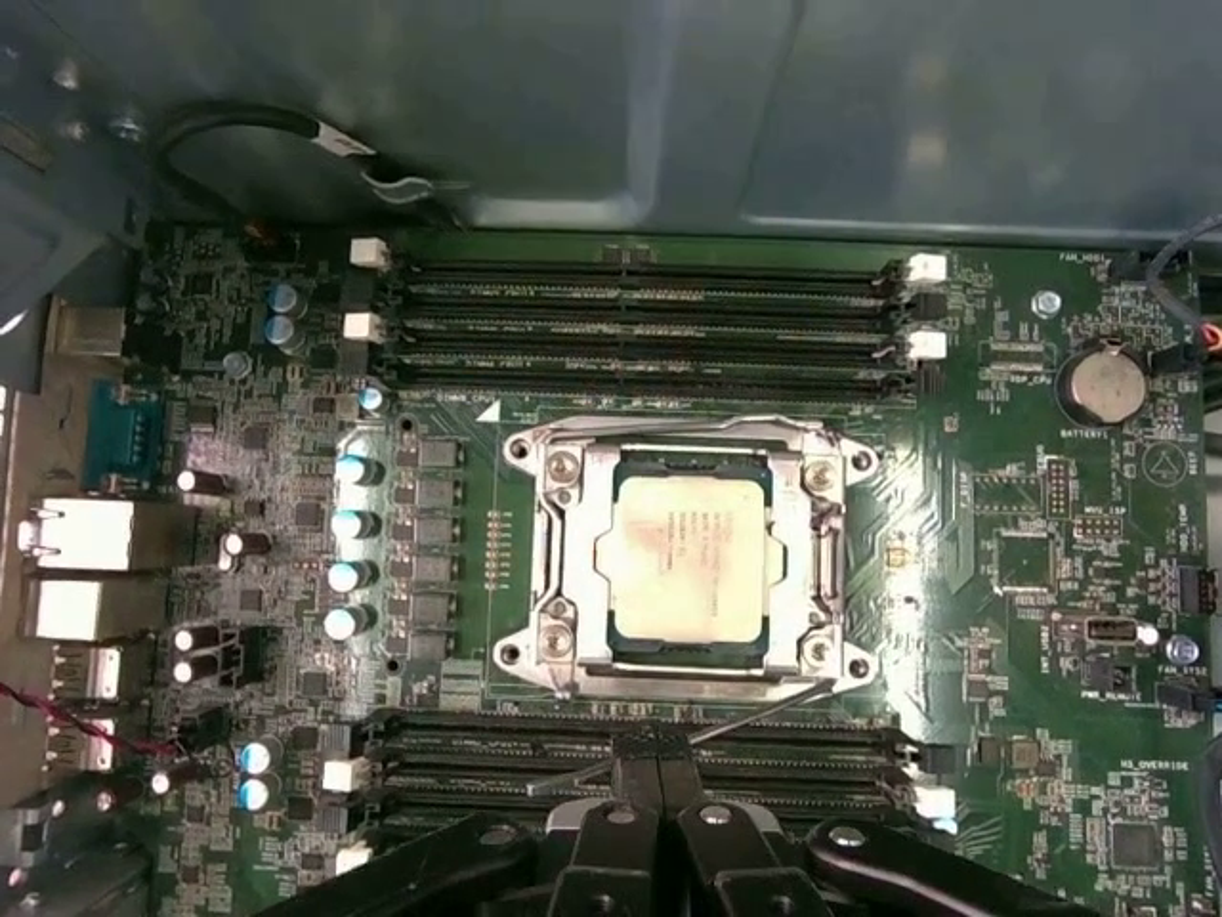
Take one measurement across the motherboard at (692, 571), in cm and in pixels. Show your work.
Physical size: about 28.1 cm
Edge pixels: (174, 571), (1207, 571)
Size in pixels = 1207 - 174 = 1033 px
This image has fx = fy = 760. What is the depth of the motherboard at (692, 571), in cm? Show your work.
Distance from the camera = focal length * physical size / size in pixels = 760 * 28.1 / 1033 = 20.7 cm
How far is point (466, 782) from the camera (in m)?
0.200
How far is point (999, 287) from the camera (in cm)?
21.3
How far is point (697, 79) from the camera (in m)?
0.146
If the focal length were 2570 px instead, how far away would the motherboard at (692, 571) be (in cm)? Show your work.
Distance from the camera = focal length * physical size / size in pixels = 2570 * 28.1 / 1033 = 69.9 cm
